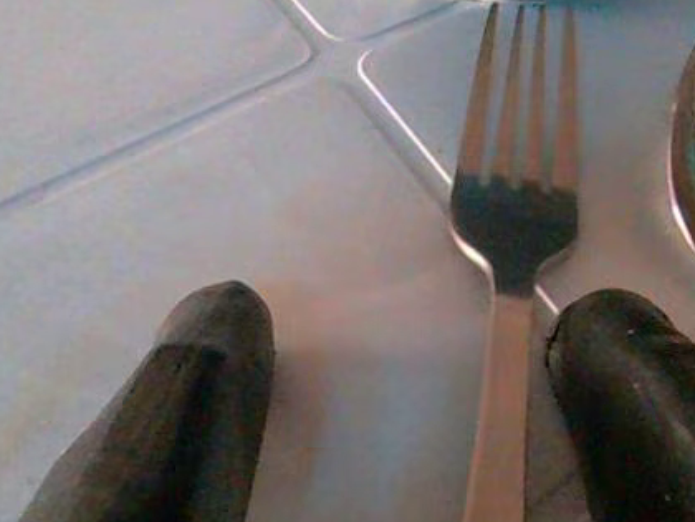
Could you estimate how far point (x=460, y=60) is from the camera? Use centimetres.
The depth is 14.2 cm.
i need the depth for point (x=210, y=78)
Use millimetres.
146 mm, roughly.
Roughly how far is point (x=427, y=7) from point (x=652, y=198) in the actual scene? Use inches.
My estimate is 2.7 in.
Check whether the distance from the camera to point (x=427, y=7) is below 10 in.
yes
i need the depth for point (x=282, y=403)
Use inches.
That's 4.1 in.
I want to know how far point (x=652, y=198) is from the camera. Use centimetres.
Point (x=652, y=198) sits about 12.1 cm away.
